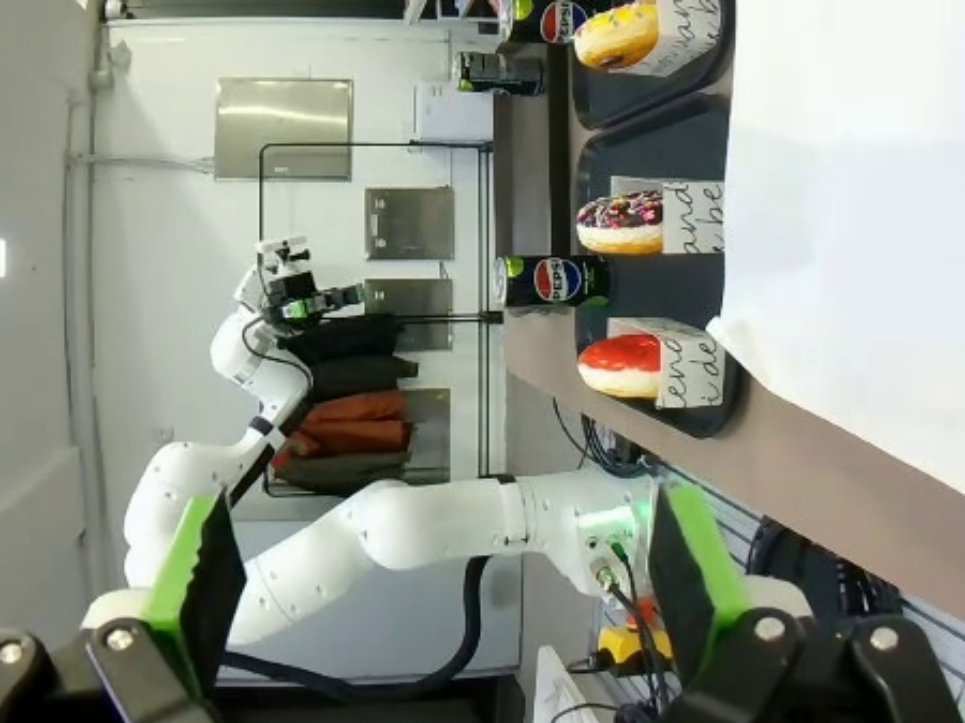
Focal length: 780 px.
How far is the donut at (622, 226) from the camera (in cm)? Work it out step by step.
True span ≈ 4.3 cm
Edge pixels: (619, 196), (619, 254)
Span in pixels = 254 − 196 = 58 px
Distance = focal length × true span / span in pixels = 780 × 4.3 / 58 = 57.8 cm
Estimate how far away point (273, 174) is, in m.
2.980
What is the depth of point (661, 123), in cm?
61.2
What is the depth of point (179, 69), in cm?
293.2
